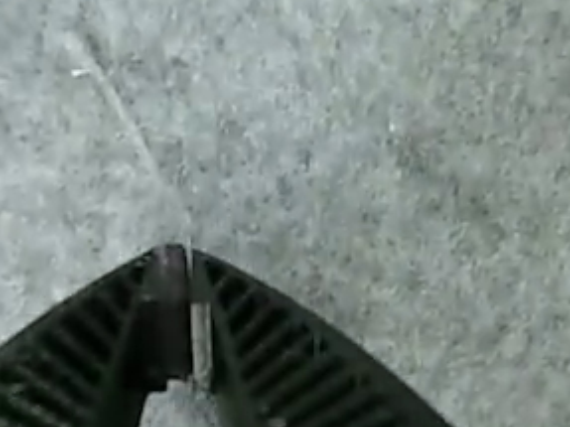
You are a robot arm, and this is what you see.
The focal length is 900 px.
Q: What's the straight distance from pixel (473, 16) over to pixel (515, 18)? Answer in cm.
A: 0.7cm
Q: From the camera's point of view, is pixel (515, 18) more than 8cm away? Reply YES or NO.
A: YES
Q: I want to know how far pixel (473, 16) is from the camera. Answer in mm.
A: 156mm
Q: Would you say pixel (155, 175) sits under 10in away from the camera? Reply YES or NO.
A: YES
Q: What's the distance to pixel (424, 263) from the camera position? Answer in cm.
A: 15.5cm
